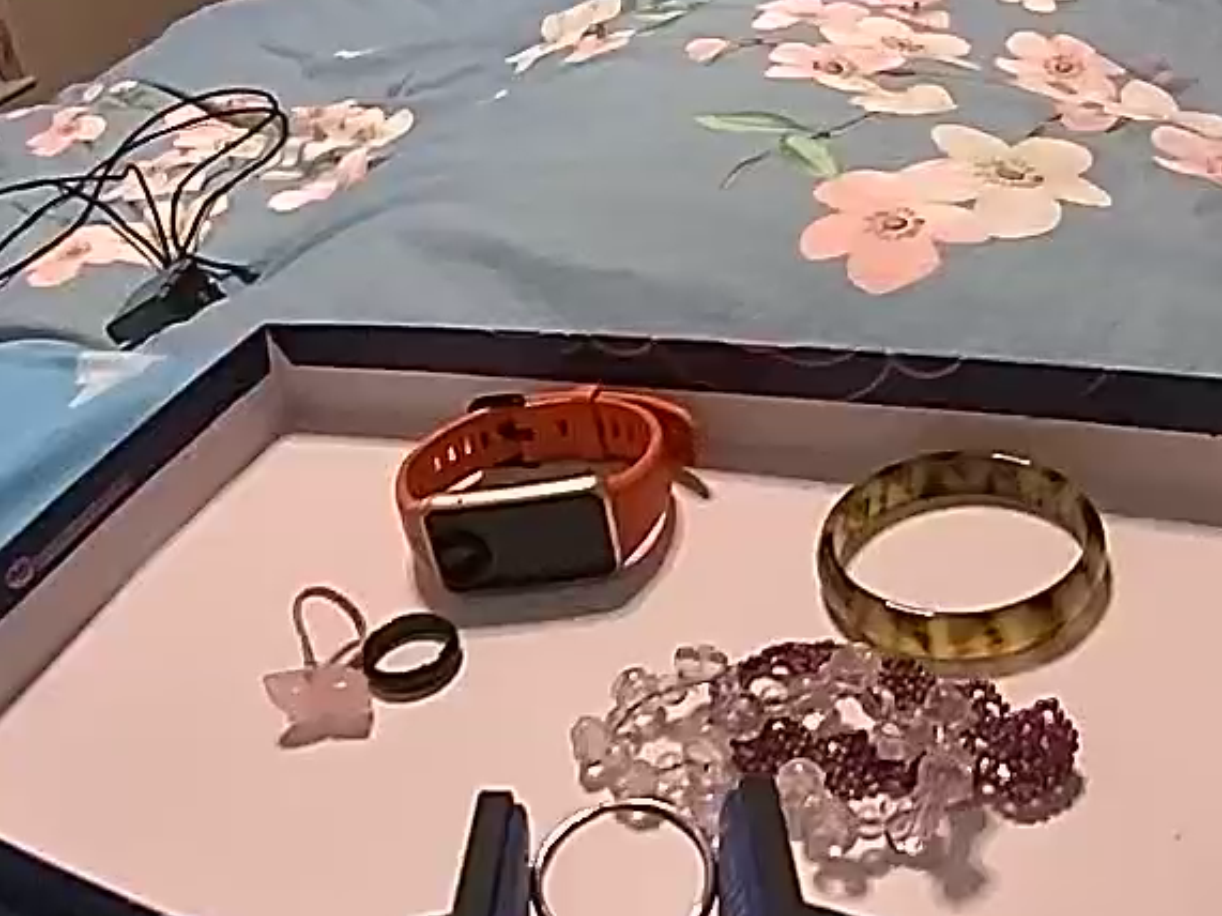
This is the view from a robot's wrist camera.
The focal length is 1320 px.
From the camera's own point of view, is the tray at pixel (x=101, y=664) toward its right or left?
left
Turning the photo upside down by flipping it top to bottom, on which side would the tray at pixel (x=101, y=664) appear, right or left?
left
